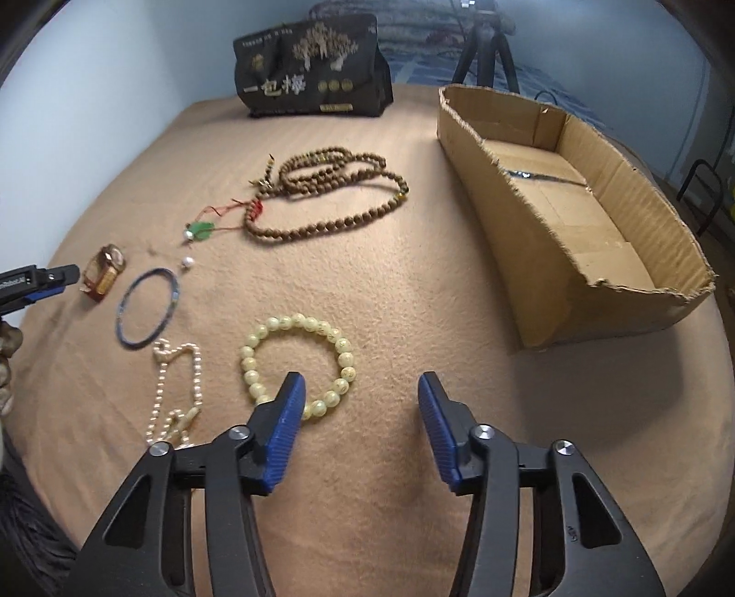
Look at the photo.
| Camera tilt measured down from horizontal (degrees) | 57 |
